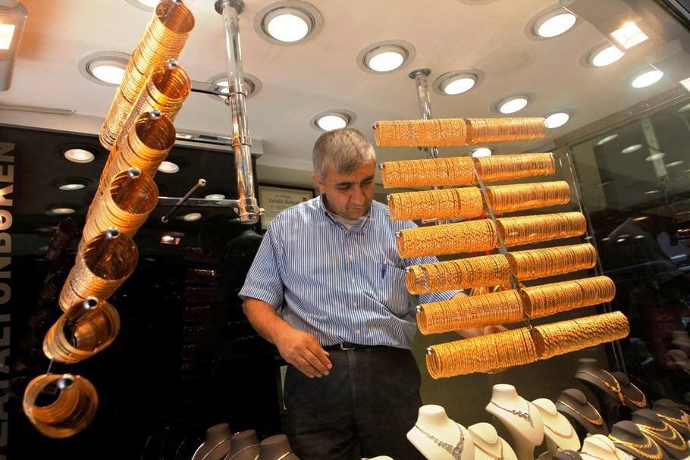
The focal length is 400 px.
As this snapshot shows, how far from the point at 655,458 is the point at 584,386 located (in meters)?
0.22

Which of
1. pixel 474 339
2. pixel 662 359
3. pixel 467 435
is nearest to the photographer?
pixel 467 435

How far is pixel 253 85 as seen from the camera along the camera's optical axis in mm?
1229

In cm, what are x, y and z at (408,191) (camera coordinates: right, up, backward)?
(15, 9, -93)

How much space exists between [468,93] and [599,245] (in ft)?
2.23

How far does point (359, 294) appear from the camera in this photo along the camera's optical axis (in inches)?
38.6

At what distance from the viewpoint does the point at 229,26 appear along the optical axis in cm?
95

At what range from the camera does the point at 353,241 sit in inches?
40.6

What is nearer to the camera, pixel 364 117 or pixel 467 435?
pixel 467 435

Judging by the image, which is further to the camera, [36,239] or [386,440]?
[36,239]

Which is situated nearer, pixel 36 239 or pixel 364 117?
pixel 36 239

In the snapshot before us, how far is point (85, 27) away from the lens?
958mm

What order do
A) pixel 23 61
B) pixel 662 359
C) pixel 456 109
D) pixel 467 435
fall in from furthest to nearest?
pixel 456 109 > pixel 662 359 > pixel 23 61 > pixel 467 435

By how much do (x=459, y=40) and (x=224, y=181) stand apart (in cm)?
84

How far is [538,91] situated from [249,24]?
1.03m

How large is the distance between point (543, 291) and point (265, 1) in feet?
3.00

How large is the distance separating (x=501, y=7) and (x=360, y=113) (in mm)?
514

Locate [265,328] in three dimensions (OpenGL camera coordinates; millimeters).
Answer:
(-189, -235, -952)

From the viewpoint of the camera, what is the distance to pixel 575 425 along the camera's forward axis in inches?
33.8

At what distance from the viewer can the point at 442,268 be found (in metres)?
0.81

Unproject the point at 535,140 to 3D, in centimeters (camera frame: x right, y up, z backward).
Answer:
(55, 26, -116)

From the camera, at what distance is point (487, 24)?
113 centimetres

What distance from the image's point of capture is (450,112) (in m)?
1.47
